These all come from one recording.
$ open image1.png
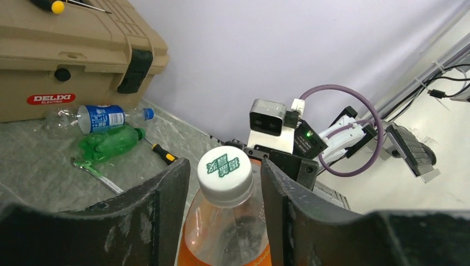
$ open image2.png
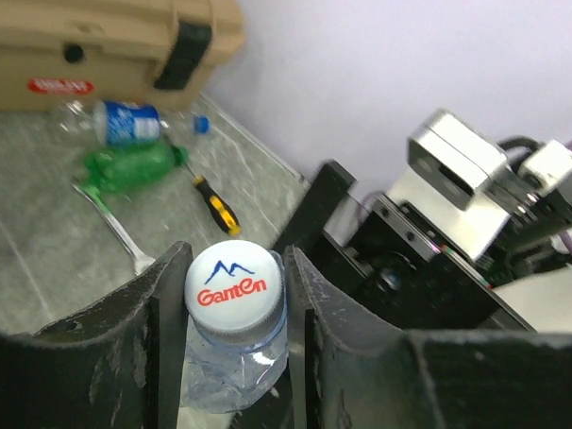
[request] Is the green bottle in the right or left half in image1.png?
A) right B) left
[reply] B
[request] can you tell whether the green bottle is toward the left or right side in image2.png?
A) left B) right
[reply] A
